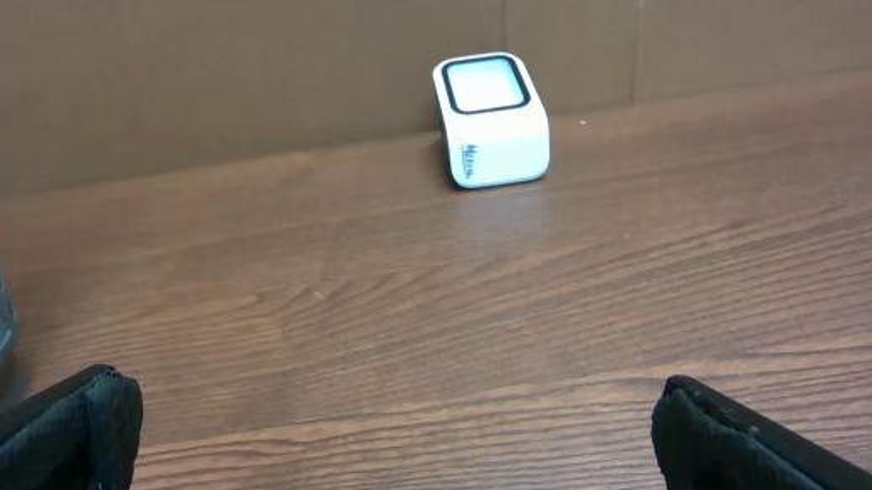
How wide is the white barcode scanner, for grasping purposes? 3 inches
